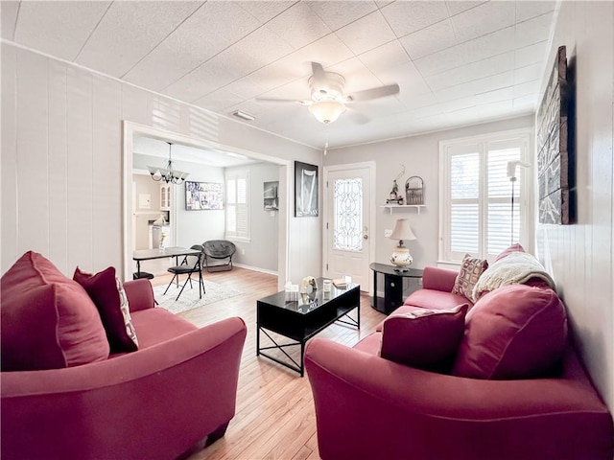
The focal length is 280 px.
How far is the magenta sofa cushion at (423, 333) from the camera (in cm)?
115.5
